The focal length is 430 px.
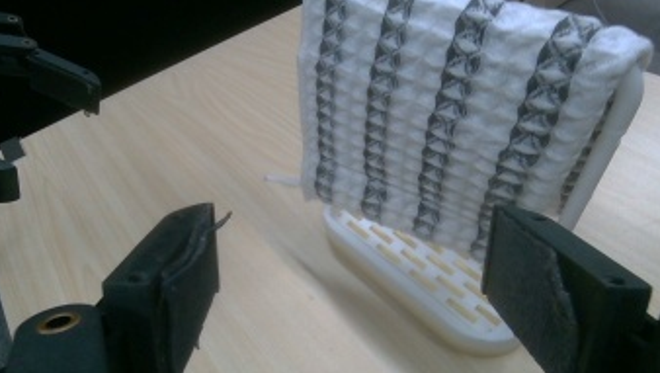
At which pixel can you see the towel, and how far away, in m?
(455, 104), 0.178 m

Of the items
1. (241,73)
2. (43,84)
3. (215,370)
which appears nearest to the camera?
(43,84)

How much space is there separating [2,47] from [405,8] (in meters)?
0.213

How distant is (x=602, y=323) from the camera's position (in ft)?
0.221

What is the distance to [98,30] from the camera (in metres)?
0.985

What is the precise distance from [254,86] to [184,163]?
0.136m

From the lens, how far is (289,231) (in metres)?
0.344

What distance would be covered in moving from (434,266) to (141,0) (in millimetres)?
1035

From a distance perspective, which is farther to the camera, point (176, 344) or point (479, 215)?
point (479, 215)

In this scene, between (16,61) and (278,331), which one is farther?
(278,331)

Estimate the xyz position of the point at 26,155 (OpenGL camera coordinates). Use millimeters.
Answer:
(-339, 35, -456)

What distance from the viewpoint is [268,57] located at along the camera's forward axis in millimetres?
542

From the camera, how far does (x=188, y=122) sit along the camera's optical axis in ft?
1.528

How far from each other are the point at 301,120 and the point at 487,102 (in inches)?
4.50

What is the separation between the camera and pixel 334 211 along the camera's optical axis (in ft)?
1.082

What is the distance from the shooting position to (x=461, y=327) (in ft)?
0.824

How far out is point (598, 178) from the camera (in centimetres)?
16.6

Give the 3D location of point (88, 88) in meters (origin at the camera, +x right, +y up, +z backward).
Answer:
(-0.138, 0.056, -0.237)
